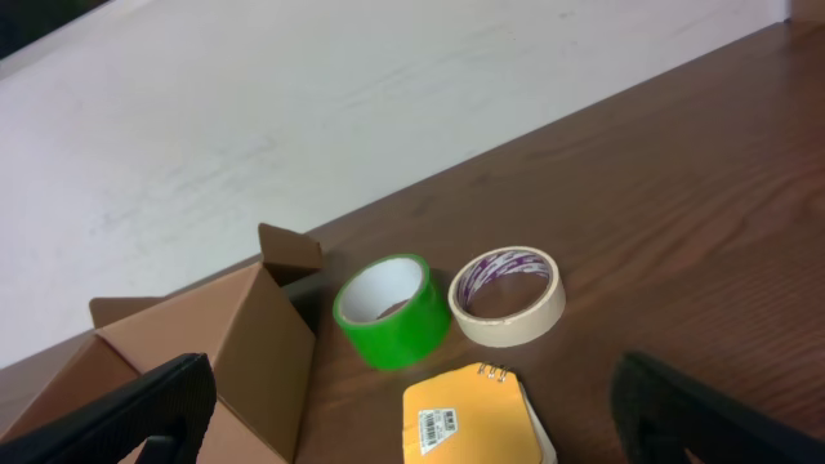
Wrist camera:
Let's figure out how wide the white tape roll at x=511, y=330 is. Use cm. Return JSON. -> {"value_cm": 8.3}
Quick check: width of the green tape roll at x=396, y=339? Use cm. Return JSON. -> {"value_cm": 7.8}
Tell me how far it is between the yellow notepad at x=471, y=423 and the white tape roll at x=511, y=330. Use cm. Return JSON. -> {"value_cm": 7.6}
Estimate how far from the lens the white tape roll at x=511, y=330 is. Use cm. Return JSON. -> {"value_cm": 30.1}
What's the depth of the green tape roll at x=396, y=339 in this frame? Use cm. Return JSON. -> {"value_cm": 32.0}
